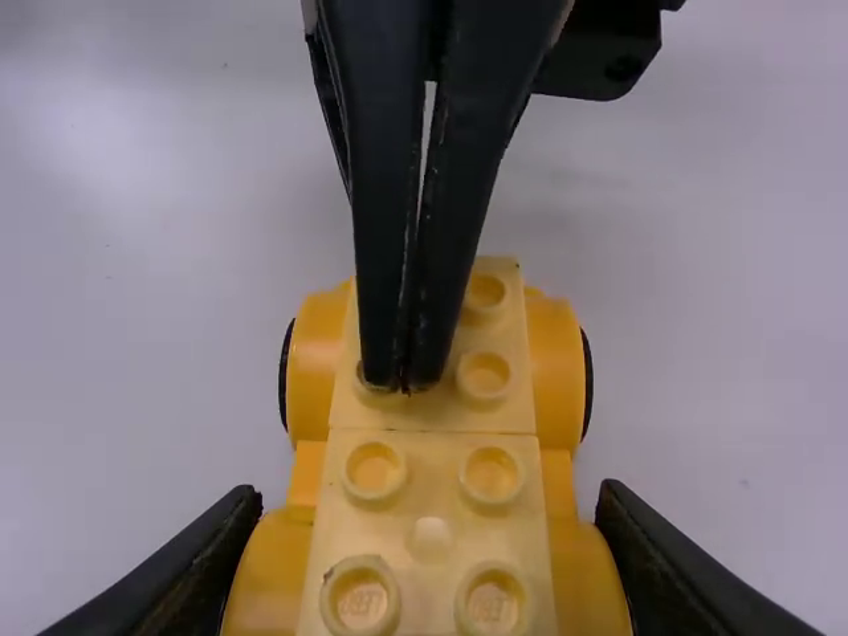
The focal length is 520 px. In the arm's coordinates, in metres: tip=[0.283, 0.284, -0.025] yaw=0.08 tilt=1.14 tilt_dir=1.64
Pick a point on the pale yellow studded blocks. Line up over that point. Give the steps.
Pale yellow studded blocks: pixel (433, 505)
Spot straight below the gripper: (429, 514)
Error right in the picture ≈ 0.000 m
Error up in the picture ≈ -0.009 m
Picture right, in the arm's axes = (cos(yaw), sin(yaw)) = (cos(0.08), sin(0.08)) = (0.997, 0.080)
Picture up, in the arm's axes = (-sin(yaw), cos(yaw)) = (-0.080, 0.997)
Move = error right · picture right + error up · picture up = 0.000 · (0.997, 0.080) + (-0.009) · (-0.080, 0.997) = (0.001, -0.009) m
Goal = tip + move = (0.283, 0.284) + (0.001, -0.009) = (0.284, 0.275) m
Length of the move = √(0.001² + (-0.009)²) = 0.009 m
Lined up already (within 0.02 m)? 0.009 < 0.02, so yes
